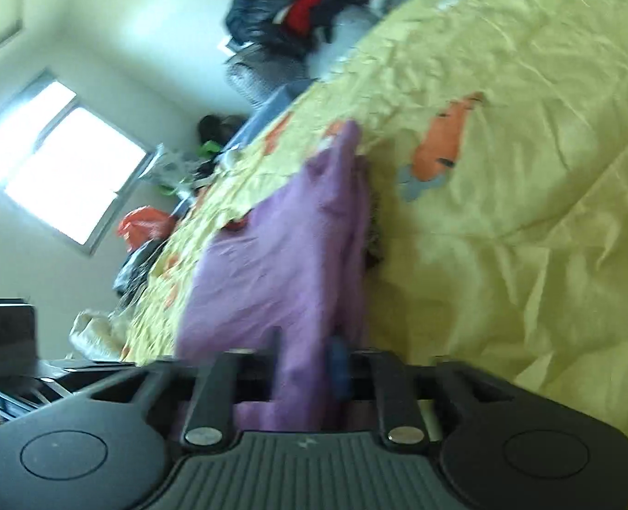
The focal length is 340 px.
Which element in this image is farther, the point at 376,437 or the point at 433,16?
the point at 433,16

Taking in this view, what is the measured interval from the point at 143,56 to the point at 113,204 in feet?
4.663

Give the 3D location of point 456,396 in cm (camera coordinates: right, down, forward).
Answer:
(3.2, 3.2, 6.8)

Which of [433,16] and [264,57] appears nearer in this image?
[433,16]

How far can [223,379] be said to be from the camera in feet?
0.253

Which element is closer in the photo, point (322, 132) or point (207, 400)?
point (207, 400)

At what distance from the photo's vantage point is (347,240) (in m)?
0.191

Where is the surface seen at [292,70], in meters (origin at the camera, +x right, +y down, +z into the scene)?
(-0.124, -1.081, 1.814)

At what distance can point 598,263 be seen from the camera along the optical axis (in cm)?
9.4

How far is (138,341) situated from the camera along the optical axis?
2.297 ft

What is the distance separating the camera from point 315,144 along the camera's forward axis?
0.433 m

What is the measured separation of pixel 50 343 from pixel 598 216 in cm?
257.0

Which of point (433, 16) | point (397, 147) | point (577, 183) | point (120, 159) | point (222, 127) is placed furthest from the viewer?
point (222, 127)

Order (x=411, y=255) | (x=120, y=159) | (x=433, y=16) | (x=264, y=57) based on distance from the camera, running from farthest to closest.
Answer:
(x=120, y=159)
(x=264, y=57)
(x=433, y=16)
(x=411, y=255)

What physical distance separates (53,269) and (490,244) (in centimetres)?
260.2

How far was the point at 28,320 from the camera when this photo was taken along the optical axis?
220 mm

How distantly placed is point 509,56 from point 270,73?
187.0 centimetres

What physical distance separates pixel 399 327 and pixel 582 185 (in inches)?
4.38

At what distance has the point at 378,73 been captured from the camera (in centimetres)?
39.2

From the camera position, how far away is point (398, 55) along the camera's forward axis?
372 millimetres

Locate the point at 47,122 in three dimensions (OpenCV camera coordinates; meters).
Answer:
(-2.240, -1.126, 2.093)

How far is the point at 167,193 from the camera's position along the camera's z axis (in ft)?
8.344

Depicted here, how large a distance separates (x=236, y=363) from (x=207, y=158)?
2868mm
